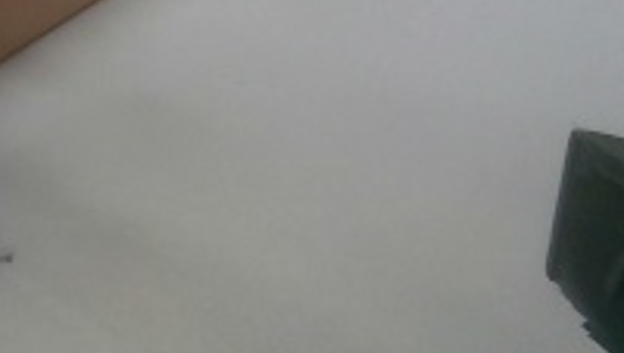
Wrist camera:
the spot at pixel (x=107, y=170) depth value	32.5 centimeters
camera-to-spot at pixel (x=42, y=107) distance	36.5 centimeters
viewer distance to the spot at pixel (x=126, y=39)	41.0 centimeters
